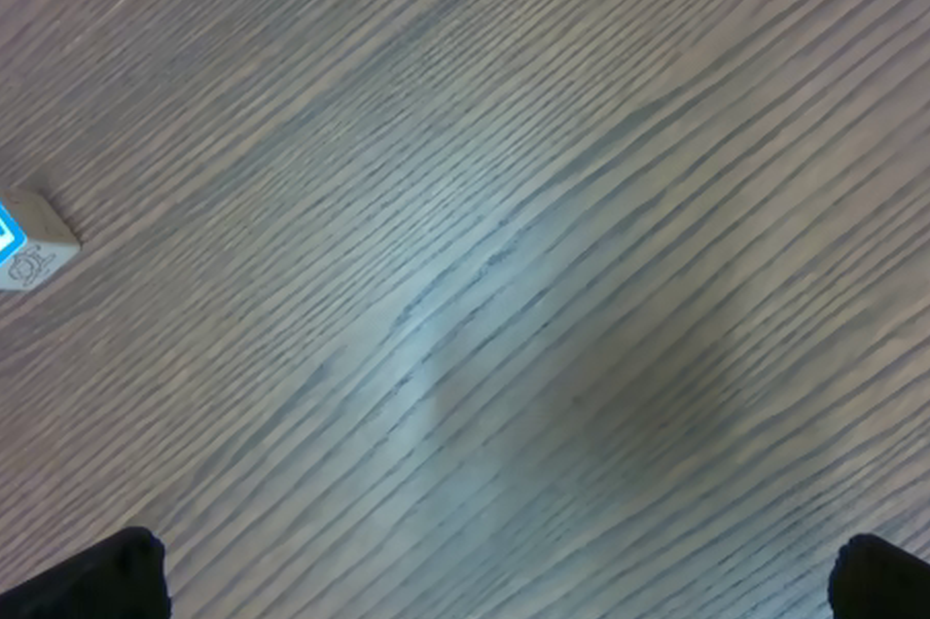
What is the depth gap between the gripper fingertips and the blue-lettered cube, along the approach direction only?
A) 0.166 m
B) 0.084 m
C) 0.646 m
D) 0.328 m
A
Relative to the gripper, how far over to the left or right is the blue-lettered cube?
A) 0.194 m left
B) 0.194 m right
A
